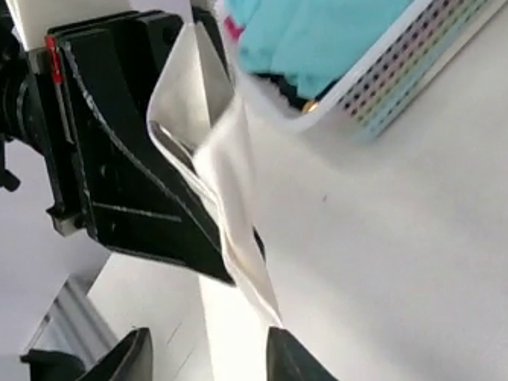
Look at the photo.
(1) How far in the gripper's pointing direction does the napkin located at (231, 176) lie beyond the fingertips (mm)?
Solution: 93
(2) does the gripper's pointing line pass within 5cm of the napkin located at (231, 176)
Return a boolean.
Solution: true
